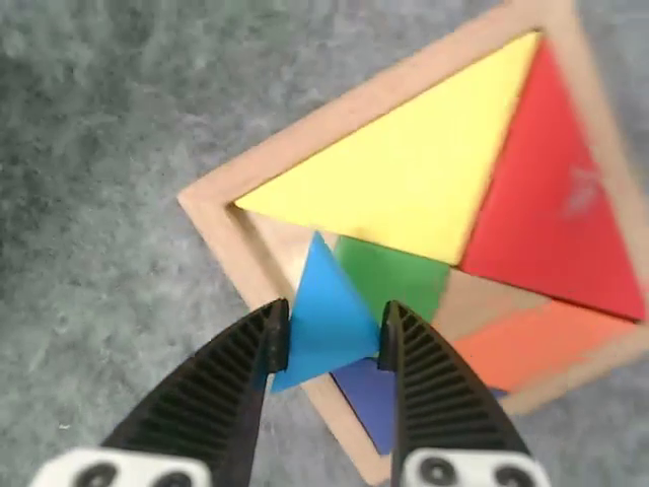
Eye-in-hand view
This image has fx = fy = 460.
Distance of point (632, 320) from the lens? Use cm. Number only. 15.5
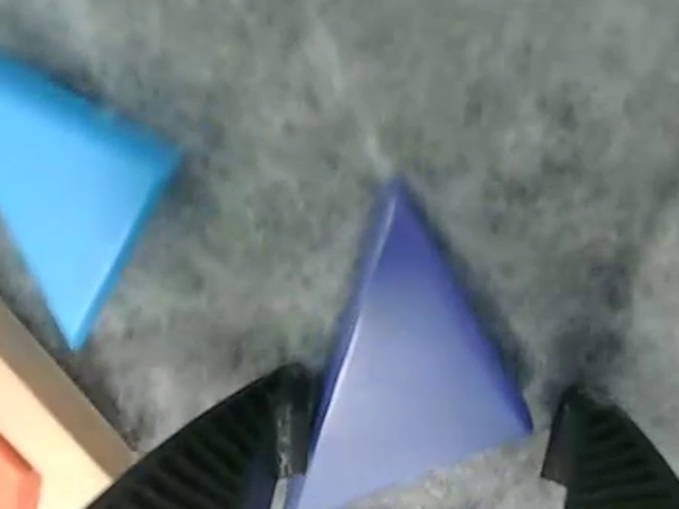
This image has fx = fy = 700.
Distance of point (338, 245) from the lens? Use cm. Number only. 10.4
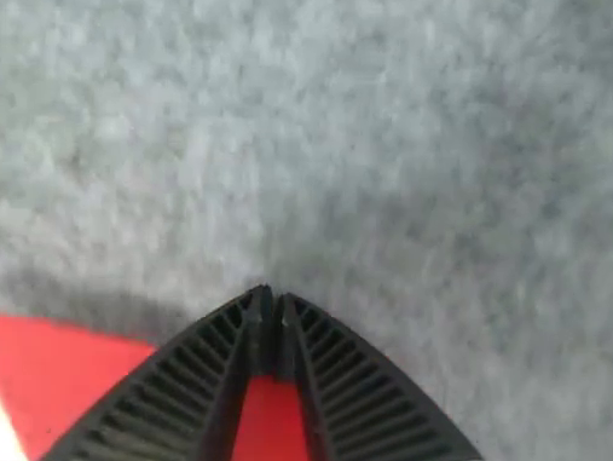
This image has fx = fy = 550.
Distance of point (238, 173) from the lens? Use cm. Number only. 11.5
